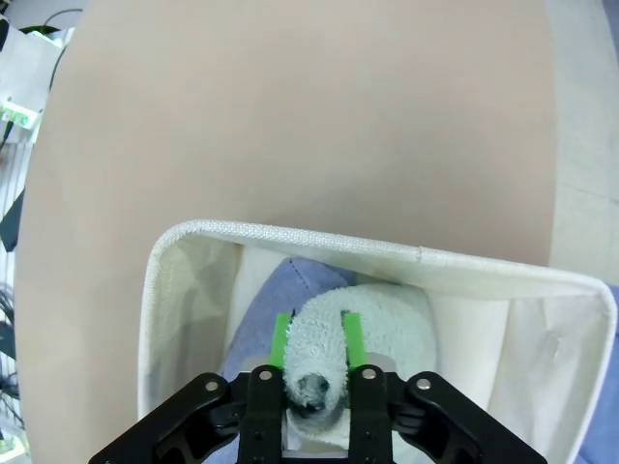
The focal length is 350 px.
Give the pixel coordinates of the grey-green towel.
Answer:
(377, 324)

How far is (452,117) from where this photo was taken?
0.976 feet

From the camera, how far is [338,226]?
0.304 m

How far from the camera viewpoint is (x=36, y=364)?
1.078 ft

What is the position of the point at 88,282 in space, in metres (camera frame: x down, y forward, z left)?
(0.045, 0.323, 0.237)

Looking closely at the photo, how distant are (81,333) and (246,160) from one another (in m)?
0.263

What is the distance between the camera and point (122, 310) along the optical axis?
319mm

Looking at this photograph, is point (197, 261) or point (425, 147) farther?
point (425, 147)

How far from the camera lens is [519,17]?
0.961ft

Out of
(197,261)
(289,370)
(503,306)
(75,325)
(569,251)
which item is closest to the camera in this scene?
(289,370)

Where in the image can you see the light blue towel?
[276, 301]

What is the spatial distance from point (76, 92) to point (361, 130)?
0.337 m

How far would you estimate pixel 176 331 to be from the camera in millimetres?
204

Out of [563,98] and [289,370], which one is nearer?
[289,370]

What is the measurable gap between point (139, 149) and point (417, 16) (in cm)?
31.7

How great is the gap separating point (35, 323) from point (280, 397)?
0.410m

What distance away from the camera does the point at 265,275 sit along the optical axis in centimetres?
30.4

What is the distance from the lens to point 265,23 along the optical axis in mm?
314

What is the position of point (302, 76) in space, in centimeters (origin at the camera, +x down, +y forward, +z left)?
(-15.5, 30.9, 0.8)
